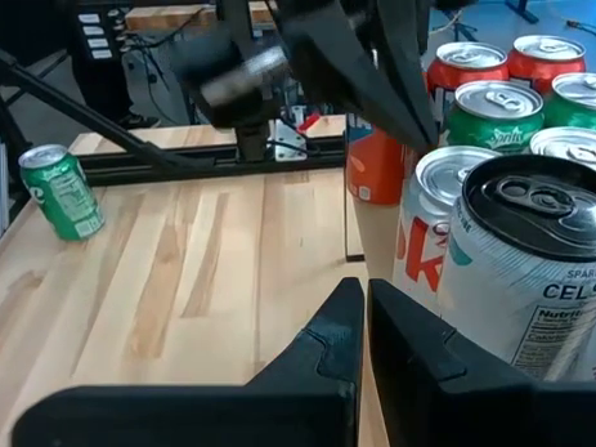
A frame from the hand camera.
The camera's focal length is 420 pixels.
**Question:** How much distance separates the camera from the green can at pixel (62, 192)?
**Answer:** Roughly 52.2 centimetres

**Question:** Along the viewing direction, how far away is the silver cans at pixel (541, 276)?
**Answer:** Roughly 11.8 centimetres

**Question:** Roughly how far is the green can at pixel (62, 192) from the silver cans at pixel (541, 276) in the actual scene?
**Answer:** Roughly 57.1 centimetres

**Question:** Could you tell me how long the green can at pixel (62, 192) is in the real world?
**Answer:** Roughly 13.0 centimetres

